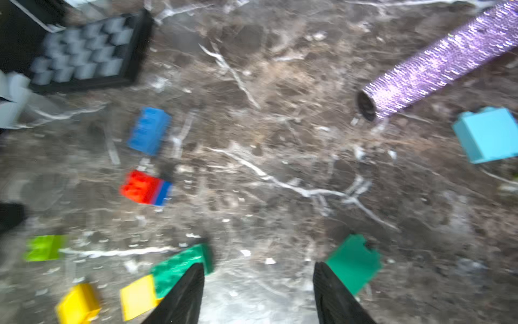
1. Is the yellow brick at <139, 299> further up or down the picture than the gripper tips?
Down.
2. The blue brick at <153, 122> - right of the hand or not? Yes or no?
No.
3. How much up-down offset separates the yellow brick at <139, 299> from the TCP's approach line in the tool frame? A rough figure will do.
Down 13 cm.
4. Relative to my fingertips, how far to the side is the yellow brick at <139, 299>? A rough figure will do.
Left 13 cm.
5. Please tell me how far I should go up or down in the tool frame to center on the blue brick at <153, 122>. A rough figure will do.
Up 2 cm.
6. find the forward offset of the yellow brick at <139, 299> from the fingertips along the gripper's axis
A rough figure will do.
Roughly 6 cm.
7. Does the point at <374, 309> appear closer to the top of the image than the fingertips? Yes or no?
No.
